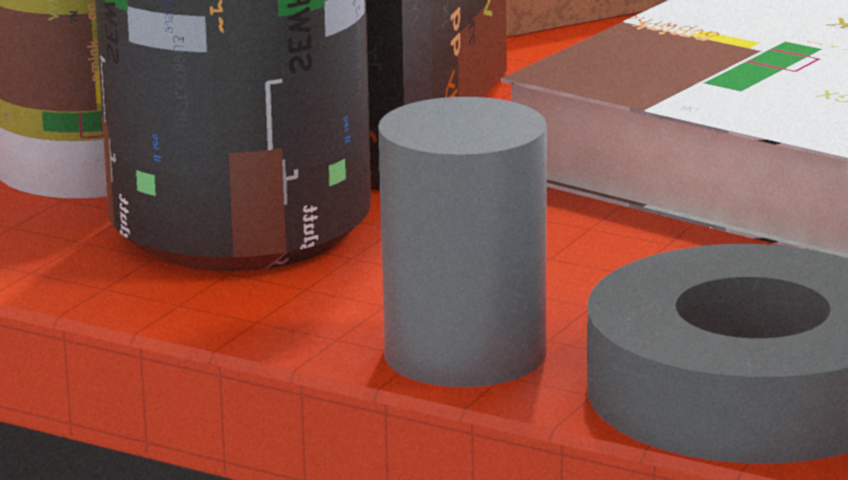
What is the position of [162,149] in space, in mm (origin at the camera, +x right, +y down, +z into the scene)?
(-59, -21, 658)

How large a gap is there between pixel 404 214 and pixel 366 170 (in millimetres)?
82

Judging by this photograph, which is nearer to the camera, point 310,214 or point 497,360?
point 497,360

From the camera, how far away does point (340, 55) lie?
2.164 ft

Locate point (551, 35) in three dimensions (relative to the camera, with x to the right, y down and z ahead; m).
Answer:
(0.036, -0.058, 0.828)

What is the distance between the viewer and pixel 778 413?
1.875 feet

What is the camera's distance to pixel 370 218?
2.298ft

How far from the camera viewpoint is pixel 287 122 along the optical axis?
2.148 ft

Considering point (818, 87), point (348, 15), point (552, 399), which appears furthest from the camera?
point (818, 87)

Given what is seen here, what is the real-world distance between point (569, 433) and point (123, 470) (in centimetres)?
103.0

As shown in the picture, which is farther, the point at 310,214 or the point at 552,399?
the point at 310,214

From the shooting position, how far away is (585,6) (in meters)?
0.835

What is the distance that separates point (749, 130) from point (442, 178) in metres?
0.112

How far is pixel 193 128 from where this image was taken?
2.142 feet

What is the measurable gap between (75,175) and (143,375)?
91 mm

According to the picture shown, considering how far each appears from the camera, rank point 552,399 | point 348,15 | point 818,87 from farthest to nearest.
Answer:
point 818,87 → point 348,15 → point 552,399

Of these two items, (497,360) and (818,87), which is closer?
(497,360)

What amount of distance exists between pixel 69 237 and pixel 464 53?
12.3 cm

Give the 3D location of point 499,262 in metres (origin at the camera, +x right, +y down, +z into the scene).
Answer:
(0.016, 0.005, 0.602)

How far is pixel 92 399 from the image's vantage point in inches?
25.56

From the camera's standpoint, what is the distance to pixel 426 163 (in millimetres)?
594

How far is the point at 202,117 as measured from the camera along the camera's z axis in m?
0.651

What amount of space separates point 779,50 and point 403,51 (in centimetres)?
10.0
